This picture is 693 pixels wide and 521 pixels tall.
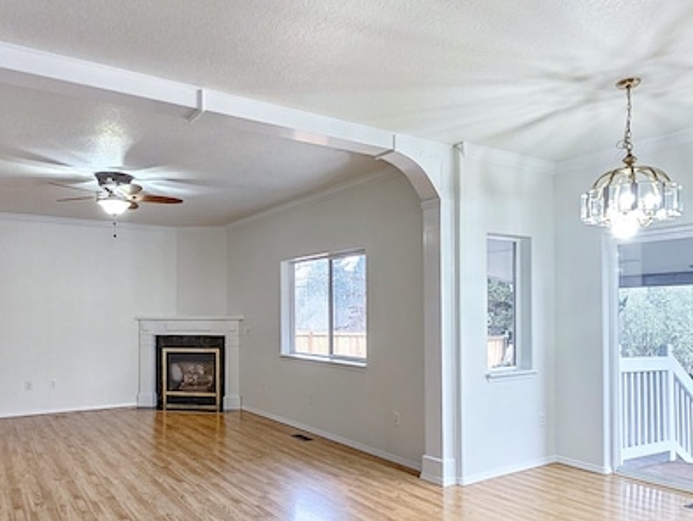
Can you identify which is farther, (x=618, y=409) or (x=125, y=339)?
(x=125, y=339)

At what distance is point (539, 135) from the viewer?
4456mm

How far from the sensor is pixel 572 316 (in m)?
5.09

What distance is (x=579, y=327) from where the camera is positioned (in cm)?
502

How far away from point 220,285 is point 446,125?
5.43 meters

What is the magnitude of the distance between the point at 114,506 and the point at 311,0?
3.43m

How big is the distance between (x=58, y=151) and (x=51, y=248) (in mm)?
3486

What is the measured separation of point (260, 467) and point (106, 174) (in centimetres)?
298

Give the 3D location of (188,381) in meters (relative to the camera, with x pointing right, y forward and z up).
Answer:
(-2.27, 8.02, -1.75)

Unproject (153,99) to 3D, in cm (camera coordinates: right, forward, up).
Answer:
(-109, 328, 89)

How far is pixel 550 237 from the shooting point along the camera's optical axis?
5285 millimetres

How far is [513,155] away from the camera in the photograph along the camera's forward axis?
16.3 ft

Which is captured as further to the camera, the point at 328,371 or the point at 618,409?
the point at 328,371

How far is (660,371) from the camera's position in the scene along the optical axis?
4.65 meters

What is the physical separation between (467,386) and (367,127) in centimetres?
217

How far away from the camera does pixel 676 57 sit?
311 cm

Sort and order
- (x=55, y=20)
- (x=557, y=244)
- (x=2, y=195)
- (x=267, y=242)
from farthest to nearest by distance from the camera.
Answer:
(x=267, y=242)
(x=2, y=195)
(x=557, y=244)
(x=55, y=20)

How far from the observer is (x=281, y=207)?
712cm

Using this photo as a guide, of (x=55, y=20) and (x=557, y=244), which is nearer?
(x=55, y=20)

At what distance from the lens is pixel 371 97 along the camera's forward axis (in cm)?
362

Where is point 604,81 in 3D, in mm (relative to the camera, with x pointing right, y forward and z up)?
(1478, 3411, 1013)

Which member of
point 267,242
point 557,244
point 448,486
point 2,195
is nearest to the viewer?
point 448,486

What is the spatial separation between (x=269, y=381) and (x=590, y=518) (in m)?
4.51
